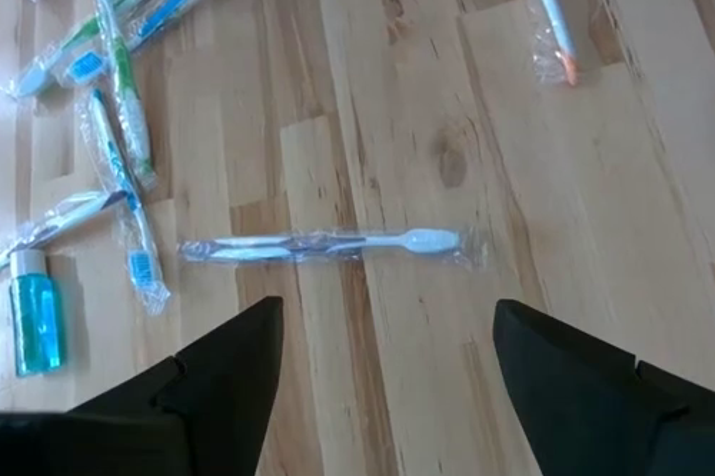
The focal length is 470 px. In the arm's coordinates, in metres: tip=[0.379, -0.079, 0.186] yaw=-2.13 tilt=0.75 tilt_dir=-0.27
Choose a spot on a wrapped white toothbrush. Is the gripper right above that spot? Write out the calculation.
Wrapped white toothbrush: pixel (321, 246)
Going straight down, the gripper lands at: (445, 382)
Offset right in the picture ≈ -0.072 m
Offset up in the picture ≈ 0.085 m
Picture right, in the arm's axes = (cos(yaw), sin(yaw)) = (cos(-2.13), sin(-2.13)) = (-0.531, -0.848)
Picture up, in the arm's axes = (-sin(yaw), cos(yaw)) = (0.848, -0.531)
Move = offset right × picture right + offset up × picture up = -0.072 × (-0.531, -0.848) + 0.085 × (0.848, -0.531) = (0.110, 0.016) m
Target = tip + move = (0.379, -0.079) + (0.110, 0.016) = (0.489, -0.063) m
Length of the move = √(0.110² + 0.016²) = 0.111 m
Lined up (within 0.02 m)? 0.111 ≥ 0.02, so no
